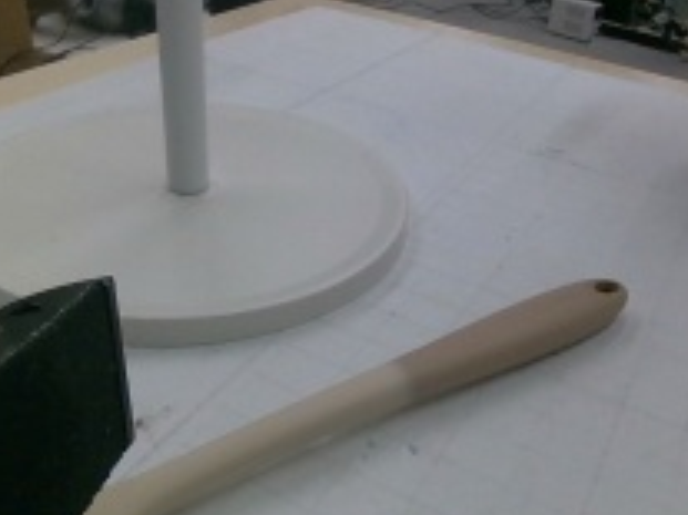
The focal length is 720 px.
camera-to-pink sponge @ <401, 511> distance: not in view
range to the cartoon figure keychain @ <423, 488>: no cartoon figure keychain visible
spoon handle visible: yep
